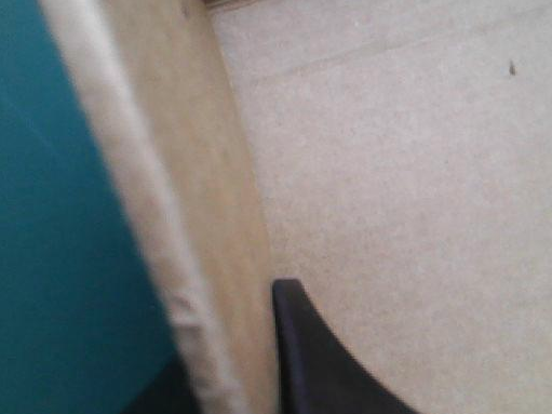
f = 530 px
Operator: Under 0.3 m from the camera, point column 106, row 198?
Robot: Yes.
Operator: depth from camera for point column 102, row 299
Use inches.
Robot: 7.4 in or so.
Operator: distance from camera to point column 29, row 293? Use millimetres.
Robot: Maybe 187 mm.
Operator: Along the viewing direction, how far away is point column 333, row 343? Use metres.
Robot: I'd say 0.090 m.
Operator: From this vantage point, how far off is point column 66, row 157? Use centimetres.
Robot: Maybe 17.8 cm.
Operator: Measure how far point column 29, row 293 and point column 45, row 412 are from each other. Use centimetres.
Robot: Looks like 4.5 cm.
